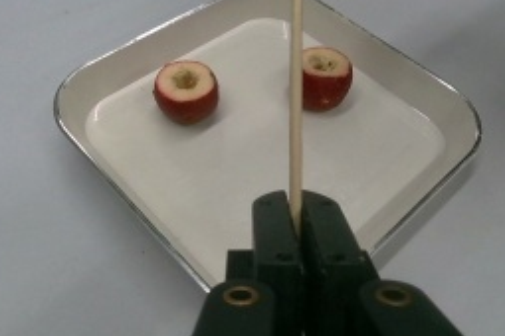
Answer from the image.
* **gripper opening for the red hawthorn-like fruit seen at (185, 91):** 0.028 m
